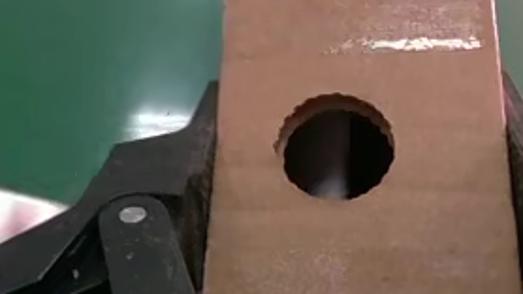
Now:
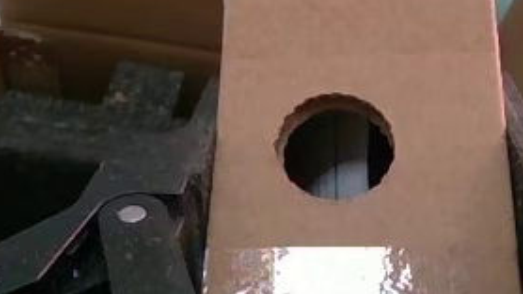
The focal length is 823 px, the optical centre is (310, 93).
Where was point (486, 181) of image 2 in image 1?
moved
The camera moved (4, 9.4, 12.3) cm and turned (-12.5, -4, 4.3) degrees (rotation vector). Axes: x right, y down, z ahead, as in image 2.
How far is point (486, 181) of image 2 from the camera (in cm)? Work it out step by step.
Match in image 1: it moved, so can't triangulate
Depth ≈ 13.8 cm
